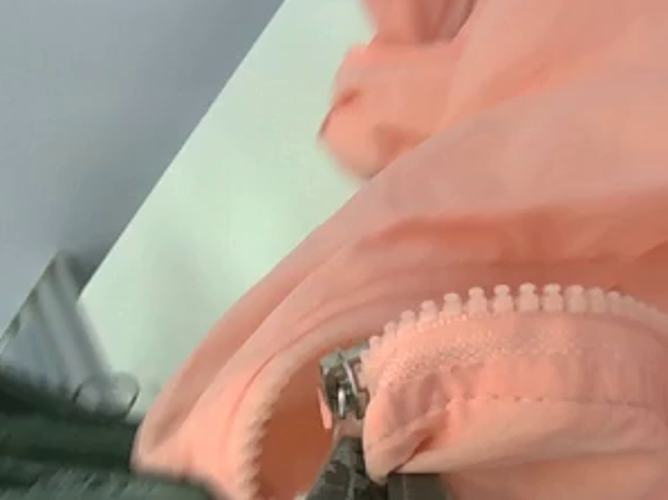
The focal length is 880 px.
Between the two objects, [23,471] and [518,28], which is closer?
[23,471]

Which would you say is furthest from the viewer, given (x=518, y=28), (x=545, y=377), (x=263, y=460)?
(x=518, y=28)

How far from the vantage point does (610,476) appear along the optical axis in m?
0.127

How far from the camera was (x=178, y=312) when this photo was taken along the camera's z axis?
0.598m

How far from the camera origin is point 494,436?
119mm

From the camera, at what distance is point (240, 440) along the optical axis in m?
0.159

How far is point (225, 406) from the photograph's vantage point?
0.540ft

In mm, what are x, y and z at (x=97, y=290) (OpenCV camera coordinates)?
(-186, 34, 702)

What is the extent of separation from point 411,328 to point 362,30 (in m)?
0.486

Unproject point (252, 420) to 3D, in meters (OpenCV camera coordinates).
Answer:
(-0.015, 0.031, 0.158)

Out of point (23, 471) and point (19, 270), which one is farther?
point (19, 270)

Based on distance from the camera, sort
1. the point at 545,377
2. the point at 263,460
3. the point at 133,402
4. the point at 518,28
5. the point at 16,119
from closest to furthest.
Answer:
the point at 545,377
the point at 263,460
the point at 518,28
the point at 133,402
the point at 16,119

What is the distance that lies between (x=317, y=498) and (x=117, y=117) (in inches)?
26.53

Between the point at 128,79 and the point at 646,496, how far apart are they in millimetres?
666

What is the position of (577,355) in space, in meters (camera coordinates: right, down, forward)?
(0.035, 0.015, 0.122)

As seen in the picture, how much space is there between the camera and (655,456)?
12.7 cm

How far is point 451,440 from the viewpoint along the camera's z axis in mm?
119

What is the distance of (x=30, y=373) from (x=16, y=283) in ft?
0.294

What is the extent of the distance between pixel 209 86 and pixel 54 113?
0.419 ft

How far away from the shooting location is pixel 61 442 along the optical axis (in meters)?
0.177

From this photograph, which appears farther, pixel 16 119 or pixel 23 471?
pixel 16 119

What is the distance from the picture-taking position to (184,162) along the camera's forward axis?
27.04 inches

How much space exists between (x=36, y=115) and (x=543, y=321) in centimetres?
66.0
